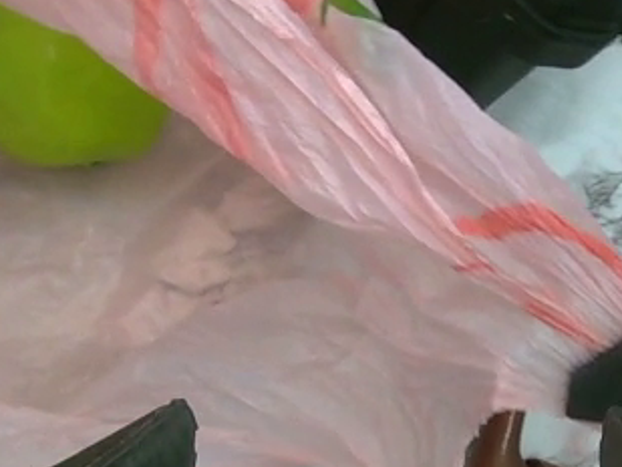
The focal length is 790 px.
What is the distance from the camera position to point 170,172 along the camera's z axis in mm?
357

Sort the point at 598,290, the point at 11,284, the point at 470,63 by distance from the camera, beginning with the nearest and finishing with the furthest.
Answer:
the point at 598,290 → the point at 11,284 → the point at 470,63

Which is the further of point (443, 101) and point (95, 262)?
point (95, 262)

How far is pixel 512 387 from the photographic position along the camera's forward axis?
193 millimetres

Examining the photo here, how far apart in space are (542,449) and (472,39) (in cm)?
19.5

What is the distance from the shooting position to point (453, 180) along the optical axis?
0.641 ft

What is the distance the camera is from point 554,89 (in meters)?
0.467

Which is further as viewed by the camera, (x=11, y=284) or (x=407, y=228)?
(x=11, y=284)

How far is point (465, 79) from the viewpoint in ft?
1.213

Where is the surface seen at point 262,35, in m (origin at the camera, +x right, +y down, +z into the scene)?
(-0.010, -0.044, 0.189)

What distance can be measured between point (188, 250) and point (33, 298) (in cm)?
6.4

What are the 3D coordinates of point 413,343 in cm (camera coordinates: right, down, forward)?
(2.9, 3.1, 22.2)

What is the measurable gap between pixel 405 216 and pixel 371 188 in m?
0.010

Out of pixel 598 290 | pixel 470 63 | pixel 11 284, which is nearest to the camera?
pixel 598 290

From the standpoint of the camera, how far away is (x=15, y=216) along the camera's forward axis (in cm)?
32.7

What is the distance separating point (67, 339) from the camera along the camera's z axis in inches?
12.41

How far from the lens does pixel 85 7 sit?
20.9cm

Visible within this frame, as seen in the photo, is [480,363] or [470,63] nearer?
[480,363]

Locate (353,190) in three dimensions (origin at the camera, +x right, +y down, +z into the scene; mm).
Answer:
(10, -10, 189)

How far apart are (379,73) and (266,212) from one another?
0.559ft

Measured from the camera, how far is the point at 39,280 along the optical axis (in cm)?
32.0

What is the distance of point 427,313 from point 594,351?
0.160ft
